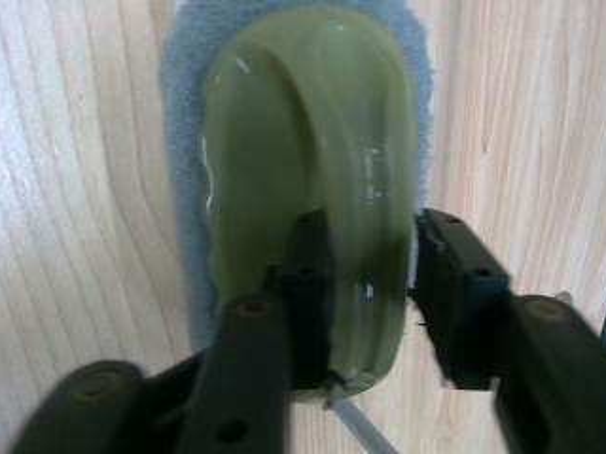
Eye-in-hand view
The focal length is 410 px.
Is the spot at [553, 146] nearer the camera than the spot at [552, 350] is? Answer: No
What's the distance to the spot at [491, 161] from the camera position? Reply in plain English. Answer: Around 21.4 cm.
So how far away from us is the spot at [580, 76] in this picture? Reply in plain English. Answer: Estimated at 22.5 cm.
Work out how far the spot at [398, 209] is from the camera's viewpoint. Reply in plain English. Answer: The camera is 8.9 cm from the spot at [398, 209].
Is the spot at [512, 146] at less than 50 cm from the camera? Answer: Yes
